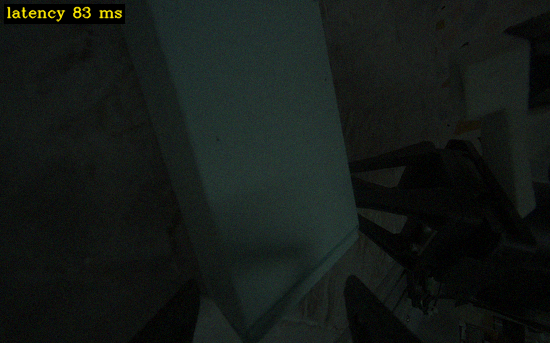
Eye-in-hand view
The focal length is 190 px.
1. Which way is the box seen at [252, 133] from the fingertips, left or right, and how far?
Roughly 0.7 cm to the left for the box seen at [252, 133].
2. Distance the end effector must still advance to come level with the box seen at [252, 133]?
Around 2.6 cm to go.
